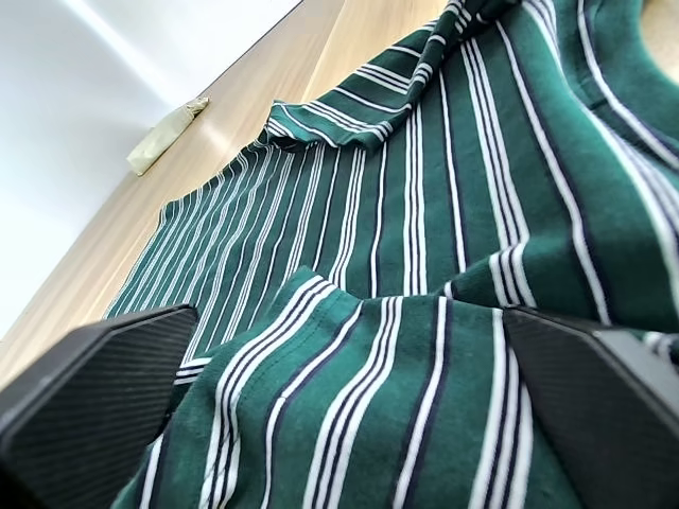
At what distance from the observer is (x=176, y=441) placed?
9.4 centimetres

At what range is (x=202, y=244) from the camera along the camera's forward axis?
293mm

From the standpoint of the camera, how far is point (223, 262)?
246 millimetres

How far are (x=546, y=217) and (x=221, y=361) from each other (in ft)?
0.382

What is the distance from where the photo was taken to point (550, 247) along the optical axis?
0.309 ft

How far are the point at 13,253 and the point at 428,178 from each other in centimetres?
80.8

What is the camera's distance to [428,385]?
0.263 ft

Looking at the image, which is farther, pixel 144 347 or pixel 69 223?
pixel 69 223

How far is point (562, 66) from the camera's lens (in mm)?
140

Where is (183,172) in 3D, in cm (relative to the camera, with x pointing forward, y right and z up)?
(48.8, -24.6, 16.5)

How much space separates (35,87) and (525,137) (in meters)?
0.956

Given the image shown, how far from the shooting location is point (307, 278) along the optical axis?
0.136 m

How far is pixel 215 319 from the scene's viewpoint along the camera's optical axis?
0.207 metres

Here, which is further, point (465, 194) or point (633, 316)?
point (465, 194)

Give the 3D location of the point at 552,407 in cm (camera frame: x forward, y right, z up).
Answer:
(6.8, 4.4, -2.7)

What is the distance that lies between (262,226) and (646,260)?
215 mm

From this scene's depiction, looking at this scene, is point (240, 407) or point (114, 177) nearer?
point (240, 407)

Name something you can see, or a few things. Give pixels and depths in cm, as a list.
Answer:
- striped cloth (425,213): 14.9 cm
